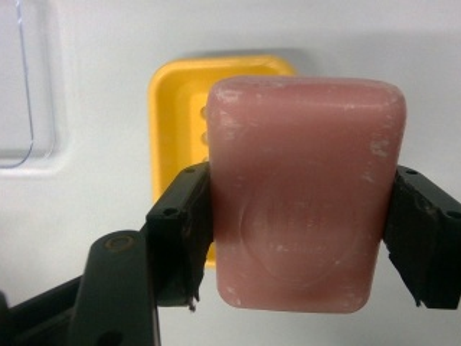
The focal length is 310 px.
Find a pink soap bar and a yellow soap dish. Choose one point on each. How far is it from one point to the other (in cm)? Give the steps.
Pink soap bar: pixel (306, 133), depth ≈ 7.3 cm
Yellow soap dish: pixel (183, 81), depth ≈ 19.7 cm
Difference across the image ≈ 7.8 cm
Depth difference = 19.7 - 7.3 = 12.4 cm
Straight-line distance = √(difference across the image² + depth difference²) = √(7.8² + 12.4²) = 14.6 cm
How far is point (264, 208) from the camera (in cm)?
8.0
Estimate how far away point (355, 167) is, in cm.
7.5
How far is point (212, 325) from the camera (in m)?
0.246
